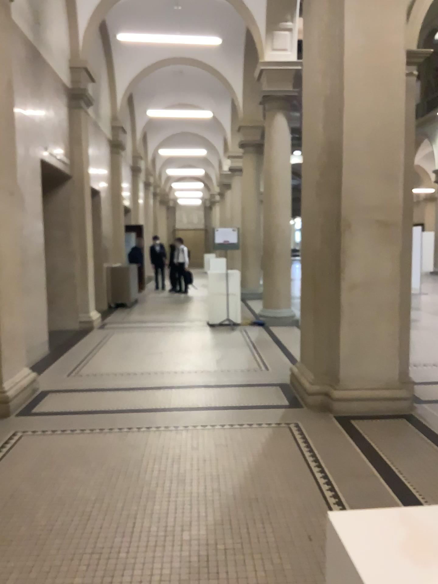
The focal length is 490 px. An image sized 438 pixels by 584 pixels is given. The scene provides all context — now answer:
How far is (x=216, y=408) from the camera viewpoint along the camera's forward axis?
4504 millimetres

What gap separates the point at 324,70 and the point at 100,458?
12.2 ft

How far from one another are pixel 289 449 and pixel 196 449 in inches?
27.3

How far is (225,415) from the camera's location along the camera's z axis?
4336mm

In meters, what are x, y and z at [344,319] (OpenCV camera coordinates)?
(1.15, 0.31, 4.43)

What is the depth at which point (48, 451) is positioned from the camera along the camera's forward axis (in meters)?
3.61

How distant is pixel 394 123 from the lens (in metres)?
4.30

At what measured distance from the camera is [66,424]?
4129 millimetres

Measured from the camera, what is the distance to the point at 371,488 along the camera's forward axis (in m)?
3.06

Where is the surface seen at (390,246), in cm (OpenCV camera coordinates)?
(154, -35, 437)

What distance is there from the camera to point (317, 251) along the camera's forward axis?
4.59 metres

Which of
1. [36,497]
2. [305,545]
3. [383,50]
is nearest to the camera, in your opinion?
[305,545]

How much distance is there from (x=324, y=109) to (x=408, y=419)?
282 cm

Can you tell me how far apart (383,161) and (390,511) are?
12.6 feet

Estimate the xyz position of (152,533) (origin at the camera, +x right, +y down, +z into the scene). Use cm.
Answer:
(-34, 131, 259)

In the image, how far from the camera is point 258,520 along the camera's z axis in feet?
8.87

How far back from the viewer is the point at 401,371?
4.55 meters

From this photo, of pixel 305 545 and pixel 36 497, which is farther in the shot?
pixel 36 497

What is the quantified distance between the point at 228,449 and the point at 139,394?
1487 mm

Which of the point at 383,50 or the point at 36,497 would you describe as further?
the point at 383,50

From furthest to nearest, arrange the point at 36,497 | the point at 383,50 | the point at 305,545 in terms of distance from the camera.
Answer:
the point at 383,50, the point at 36,497, the point at 305,545

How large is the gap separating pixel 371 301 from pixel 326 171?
1.25 m
